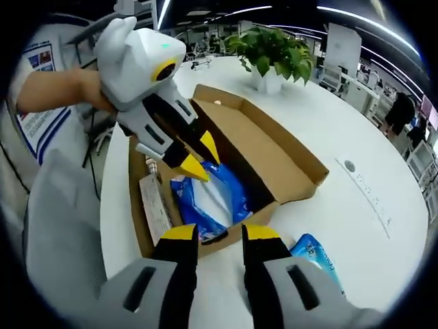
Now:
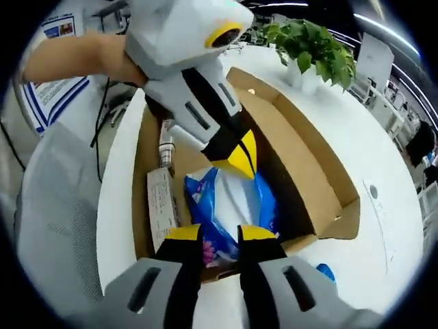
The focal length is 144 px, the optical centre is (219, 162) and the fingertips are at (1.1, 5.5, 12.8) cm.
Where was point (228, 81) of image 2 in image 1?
[196, 97]
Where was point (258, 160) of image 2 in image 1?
[221, 156]
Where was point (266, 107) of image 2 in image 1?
[233, 115]
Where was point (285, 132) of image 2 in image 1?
[253, 134]
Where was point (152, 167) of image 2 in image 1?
[142, 175]
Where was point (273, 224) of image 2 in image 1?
[246, 206]
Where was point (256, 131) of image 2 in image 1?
[220, 135]
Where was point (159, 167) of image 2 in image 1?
[147, 175]
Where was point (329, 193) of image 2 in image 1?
[299, 175]
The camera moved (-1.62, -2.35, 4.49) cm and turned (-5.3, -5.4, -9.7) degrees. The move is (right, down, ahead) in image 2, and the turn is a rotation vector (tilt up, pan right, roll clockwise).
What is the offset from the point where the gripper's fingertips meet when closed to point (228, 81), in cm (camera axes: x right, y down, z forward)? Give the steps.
Match in image 1: (196, 97)
Lens distortion: too large to triangulate
Depth ≈ 25.9 cm
Right of the camera ≈ 1.9 cm
Down from the camera ≈ -16.3 cm
Offset = (right, down, depth) − fingertips = (1.9, -16.3, 25.9) − (1.1, 5.5, 12.8) = (0.8, -21.8, 13.1) cm
Between the fingers? no
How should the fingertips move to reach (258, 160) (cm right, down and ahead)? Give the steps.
Match in image 1: (221, 156)
Lens distortion: too large to triangulate
Depth ≈ 18.0 cm
Right of the camera = (x − centre x) × depth / focal length = (258 − 219) × 18.0 / 144 = 4.9 cm
Down from the camera = (y − centre y) × depth / focal length = (160 − 162) × 18.0 / 144 = -0.2 cm
Offset = (right, down, depth) − fingertips = (4.9, -0.2, 18.0) − (1.1, 5.5, 12.8) = (3.8, -5.7, 5.2) cm
Between the fingers? no
